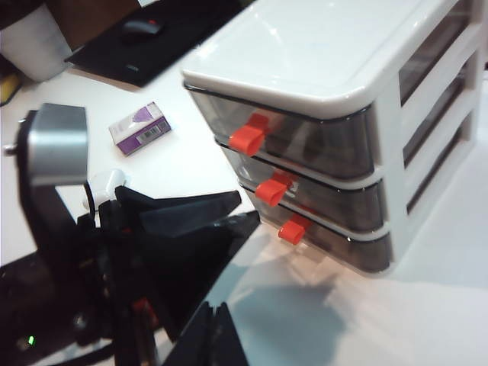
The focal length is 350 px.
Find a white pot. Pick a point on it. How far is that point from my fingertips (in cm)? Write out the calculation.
Where the fingertips would meet: at (215, 316), depth ~ 9.6 cm
White pot: at (33, 43), depth ~ 79.5 cm
Forward = object depth - fingertip depth = 79.5 - 9.6 = 69.9 cm
Right of the fingertips ~ -48.3 cm
Down from the fingertips ~ -35.3 cm
Total distance = sqrt(forward**2 + right**2 + down**2) = sqrt(69.9**2 + (-48.3)**2 + (-35.3)**2) = 92.0 cm
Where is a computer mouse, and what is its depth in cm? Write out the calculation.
Position in the image: (138, 30)
Edges: (142, 19), (142, 41)
Size in pixels = 41 - 19 = 22 px
Real size ~ 4.8 cm
Distance = focal length * real size / size in pixels = 350 * 4.8 / 22 = 76.4 cm
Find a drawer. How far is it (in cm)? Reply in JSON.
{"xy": [331, 148], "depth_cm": 17.0}
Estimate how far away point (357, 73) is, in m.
0.155
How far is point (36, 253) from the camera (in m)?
0.195
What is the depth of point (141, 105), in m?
0.578
